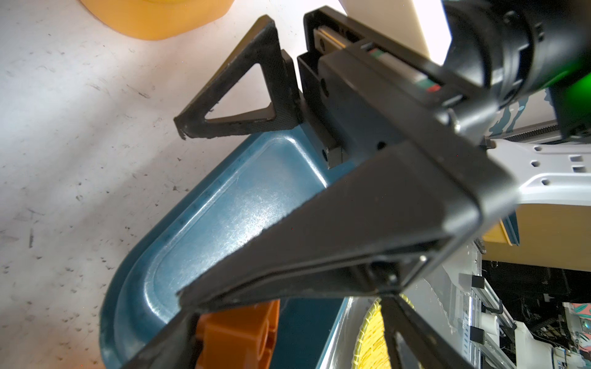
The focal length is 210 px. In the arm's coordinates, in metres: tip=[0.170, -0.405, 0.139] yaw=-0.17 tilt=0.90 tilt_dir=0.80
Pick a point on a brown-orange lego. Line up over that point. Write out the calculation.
Brown-orange lego: at (236, 335)
Spot straight below the gripper: (214, 266)
Gap right in the image ≈ -0.029 m (measured in the arm's xy plane; from this camera angle, the point appears right of the landing spot)
Gap up in the image ≈ -0.005 m
Image right, in the arm's axes = (cos(yaw), sin(yaw)) = (cos(-0.17), sin(-0.17)) = (0.986, -0.169)
Image up, in the arm's axes = (-sin(yaw), cos(yaw)) = (0.169, 0.986)
Move = gap right × image right + gap up × image up = -0.029 × (0.986, -0.169) + (-0.005) × (0.169, 0.986) = (-0.029, 0.000) m
Target = tip + move = (0.170, -0.405) + (-0.029, 0.000) = (0.141, -0.405) m
Length of the move = √((-0.029)² + 0.000²) = 0.029 m
Lined up to begin with (within 0.02 m)? 0.029 ≥ 0.02, so no
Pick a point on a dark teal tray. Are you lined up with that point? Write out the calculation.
Dark teal tray: at (224, 217)
Spot straight below the gripper: (214, 266)
Gap right in the image ≈ 0.005 m
Gap up in the image ≈ 0.042 m
Image right, in the arm's axes = (cos(yaw), sin(yaw)) = (cos(-0.17), sin(-0.17)) = (0.986, -0.169)
Image up, in the arm's axes = (-sin(yaw), cos(yaw)) = (0.169, 0.986)
Move = gap right × image right + gap up × image up = 0.005 × (0.986, -0.169) + 0.042 × (0.169, 0.986) = (0.012, 0.041) m
Target = tip + move = (0.170, -0.405) + (0.012, 0.041) = (0.182, -0.364) m
Length of the move = √(0.012² + 0.041²) = 0.043 m
Lined up (within 0.02 m)? 0.043 ≥ 0.02, so no
